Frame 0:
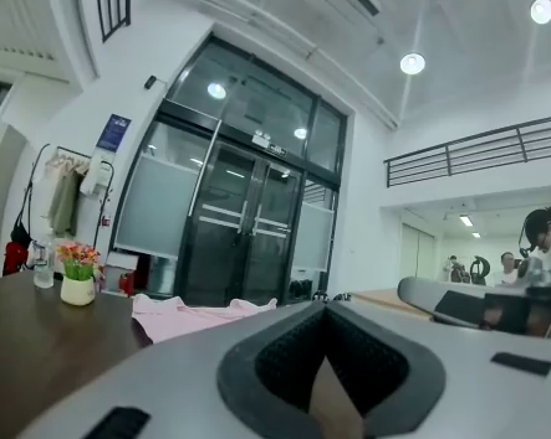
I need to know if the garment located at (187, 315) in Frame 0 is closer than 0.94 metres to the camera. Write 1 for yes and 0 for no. 1
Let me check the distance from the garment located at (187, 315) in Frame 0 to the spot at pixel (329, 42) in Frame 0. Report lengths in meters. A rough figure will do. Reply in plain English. roughly 5.0 metres
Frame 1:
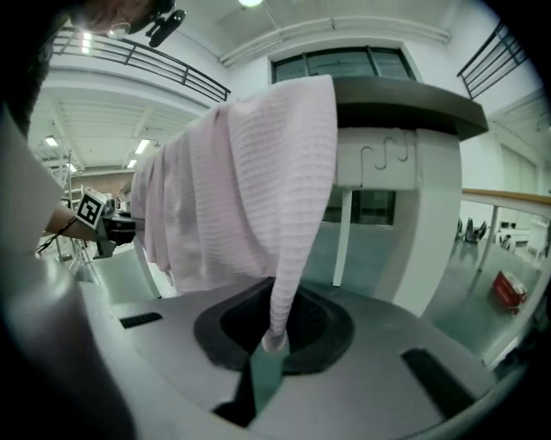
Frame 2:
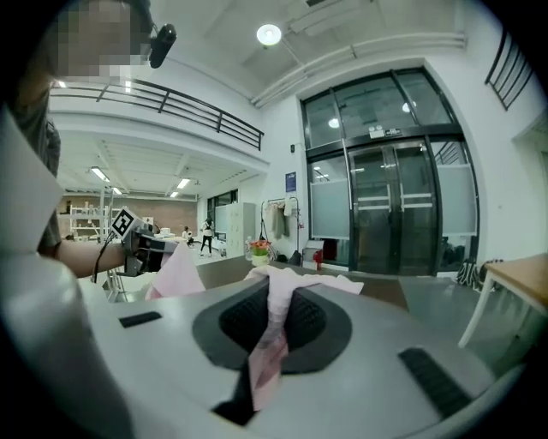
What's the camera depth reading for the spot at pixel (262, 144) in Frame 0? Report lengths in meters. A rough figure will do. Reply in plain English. It's 3.0 metres away.
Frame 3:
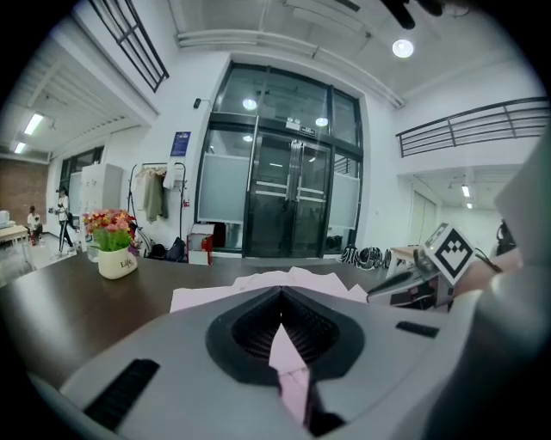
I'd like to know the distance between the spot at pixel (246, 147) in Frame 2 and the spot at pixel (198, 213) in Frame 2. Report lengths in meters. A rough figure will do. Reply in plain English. Best guess: 5.2 metres.
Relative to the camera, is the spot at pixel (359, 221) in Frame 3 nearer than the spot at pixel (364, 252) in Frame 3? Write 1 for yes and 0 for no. 0
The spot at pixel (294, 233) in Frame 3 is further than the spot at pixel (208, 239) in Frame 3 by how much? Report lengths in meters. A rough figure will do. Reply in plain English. My estimate is 0.8 metres.
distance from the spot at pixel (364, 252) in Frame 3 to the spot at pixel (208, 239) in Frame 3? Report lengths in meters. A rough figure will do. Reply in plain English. It's about 2.9 metres.
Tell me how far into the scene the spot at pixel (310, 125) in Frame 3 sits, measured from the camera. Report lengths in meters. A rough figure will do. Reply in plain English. 2.4 metres from the camera.
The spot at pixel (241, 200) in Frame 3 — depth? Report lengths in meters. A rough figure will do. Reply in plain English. The camera is 2.3 metres from the spot at pixel (241, 200) in Frame 3.
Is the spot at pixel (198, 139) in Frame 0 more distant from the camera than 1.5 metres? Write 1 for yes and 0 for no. 1
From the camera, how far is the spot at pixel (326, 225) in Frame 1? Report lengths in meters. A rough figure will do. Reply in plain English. Roughly 2.5 metres.
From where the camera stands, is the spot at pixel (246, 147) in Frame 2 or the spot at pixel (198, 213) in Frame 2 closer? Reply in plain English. The spot at pixel (246, 147) in Frame 2 is nearer.
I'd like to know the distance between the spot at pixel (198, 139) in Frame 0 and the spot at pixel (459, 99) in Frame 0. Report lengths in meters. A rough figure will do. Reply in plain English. roughly 5.5 metres
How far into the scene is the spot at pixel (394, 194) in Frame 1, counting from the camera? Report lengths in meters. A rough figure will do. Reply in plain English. The depth is 2.0 metres.
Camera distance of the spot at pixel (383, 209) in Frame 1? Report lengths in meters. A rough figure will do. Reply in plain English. Looks like 2.2 metres.
